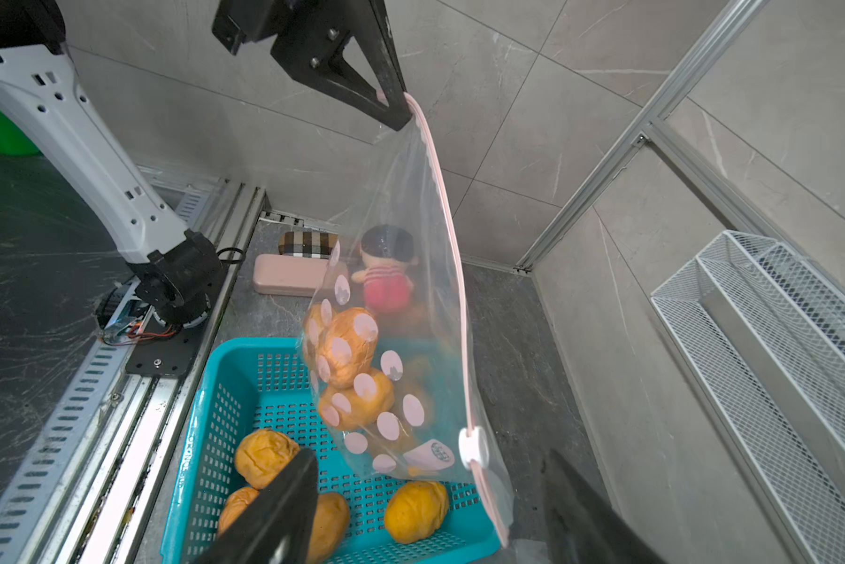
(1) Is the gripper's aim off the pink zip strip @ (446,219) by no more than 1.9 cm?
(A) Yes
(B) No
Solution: B
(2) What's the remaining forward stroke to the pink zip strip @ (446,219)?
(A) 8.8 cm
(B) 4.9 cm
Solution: A
